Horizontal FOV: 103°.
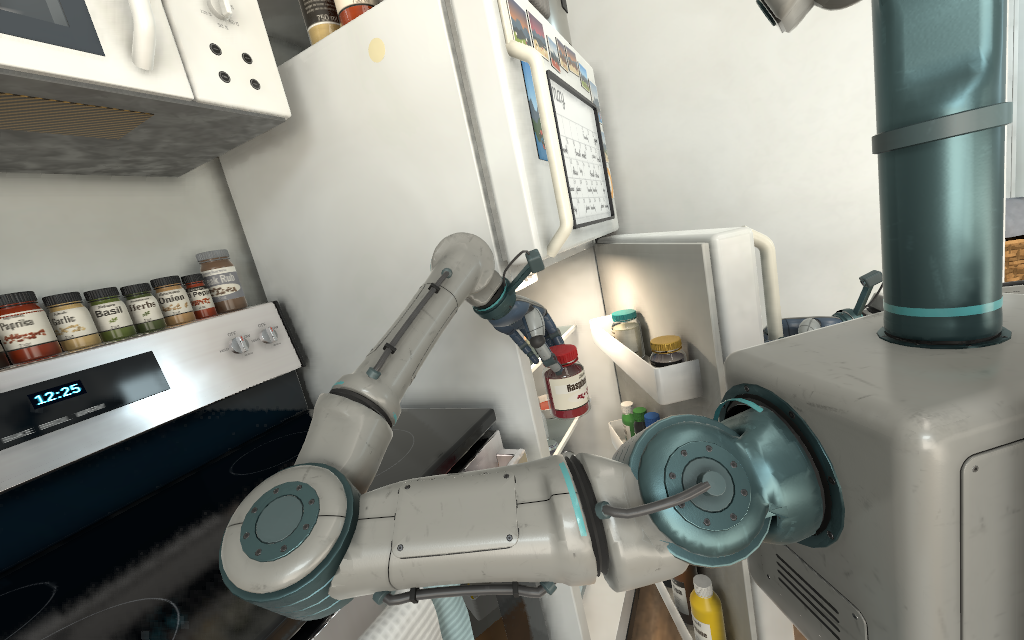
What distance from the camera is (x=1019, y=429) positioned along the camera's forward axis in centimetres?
21.6

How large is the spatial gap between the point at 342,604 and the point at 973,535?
1.307 ft

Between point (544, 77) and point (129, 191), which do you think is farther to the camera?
point (129, 191)

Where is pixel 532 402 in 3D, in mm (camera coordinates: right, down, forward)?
(40, 160, 800)

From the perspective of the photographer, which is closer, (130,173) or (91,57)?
(91,57)

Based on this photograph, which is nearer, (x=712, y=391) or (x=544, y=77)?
(x=544, y=77)

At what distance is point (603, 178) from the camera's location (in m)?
1.149

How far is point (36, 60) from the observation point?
463 mm

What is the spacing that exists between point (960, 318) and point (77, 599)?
3.033ft

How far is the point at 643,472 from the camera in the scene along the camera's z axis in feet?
0.929

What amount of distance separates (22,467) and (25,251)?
0.374 metres

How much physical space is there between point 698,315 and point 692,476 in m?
0.499

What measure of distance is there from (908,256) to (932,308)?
1.53 inches

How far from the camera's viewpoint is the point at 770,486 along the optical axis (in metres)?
0.273

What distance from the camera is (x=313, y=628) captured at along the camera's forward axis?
0.439m

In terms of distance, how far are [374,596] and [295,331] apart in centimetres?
87.6

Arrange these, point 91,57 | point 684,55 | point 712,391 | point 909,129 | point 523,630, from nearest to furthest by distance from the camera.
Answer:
point 909,129 < point 91,57 < point 712,391 < point 523,630 < point 684,55

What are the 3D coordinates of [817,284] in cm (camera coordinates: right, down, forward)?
(84.5, -9.8, 113.8)

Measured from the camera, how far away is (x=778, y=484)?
272 mm

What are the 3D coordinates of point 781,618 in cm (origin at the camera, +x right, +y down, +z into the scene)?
(51.1, 56.6, 78.0)

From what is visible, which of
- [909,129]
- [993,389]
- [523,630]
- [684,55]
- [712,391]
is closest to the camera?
[993,389]

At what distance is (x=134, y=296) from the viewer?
0.776 metres

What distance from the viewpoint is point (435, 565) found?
0.914 feet
